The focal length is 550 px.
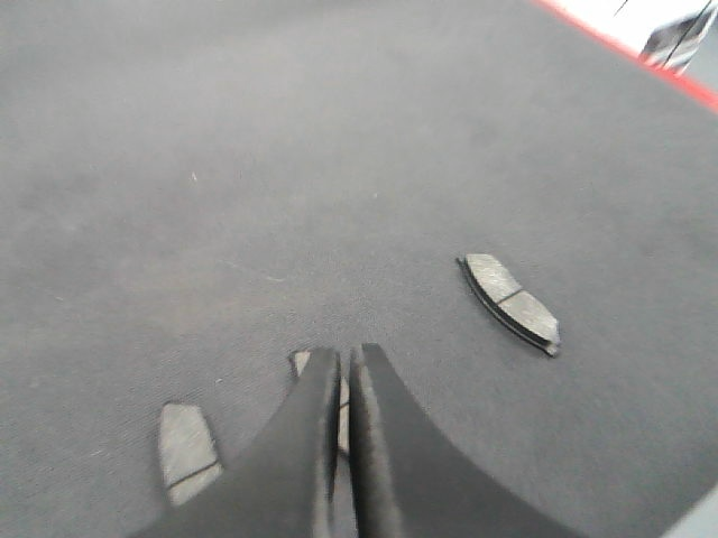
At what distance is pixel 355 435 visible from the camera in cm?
9.4

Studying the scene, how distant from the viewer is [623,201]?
0.569 meters

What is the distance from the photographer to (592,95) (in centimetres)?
70.1

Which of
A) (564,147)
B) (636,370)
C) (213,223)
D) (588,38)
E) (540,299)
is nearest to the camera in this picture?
(636,370)

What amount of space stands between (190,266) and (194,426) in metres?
0.152

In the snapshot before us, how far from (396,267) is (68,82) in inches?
17.86

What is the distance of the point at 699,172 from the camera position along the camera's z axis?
0.609 metres

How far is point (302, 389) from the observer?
0.105 m

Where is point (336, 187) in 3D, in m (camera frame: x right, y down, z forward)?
(-0.010, -0.057, 0.556)

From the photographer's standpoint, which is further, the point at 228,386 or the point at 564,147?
the point at 564,147

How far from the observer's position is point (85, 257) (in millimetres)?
475

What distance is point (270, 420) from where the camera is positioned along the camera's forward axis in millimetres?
94

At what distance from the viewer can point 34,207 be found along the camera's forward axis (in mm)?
510

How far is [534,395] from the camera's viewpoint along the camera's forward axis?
0.415 meters

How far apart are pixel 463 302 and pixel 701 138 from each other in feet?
1.332

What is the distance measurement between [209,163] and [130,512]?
0.336 meters

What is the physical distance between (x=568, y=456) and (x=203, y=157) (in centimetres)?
42.8

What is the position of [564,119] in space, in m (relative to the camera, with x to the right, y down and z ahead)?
(0.261, -0.149, 0.662)

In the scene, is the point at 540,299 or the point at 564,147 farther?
the point at 564,147

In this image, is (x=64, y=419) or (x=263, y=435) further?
(x=64, y=419)

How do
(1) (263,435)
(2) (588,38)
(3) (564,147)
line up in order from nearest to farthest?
(1) (263,435), (3) (564,147), (2) (588,38)

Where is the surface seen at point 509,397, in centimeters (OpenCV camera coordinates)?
(12.2, 11.4, 41.2)

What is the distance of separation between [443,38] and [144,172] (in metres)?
0.463
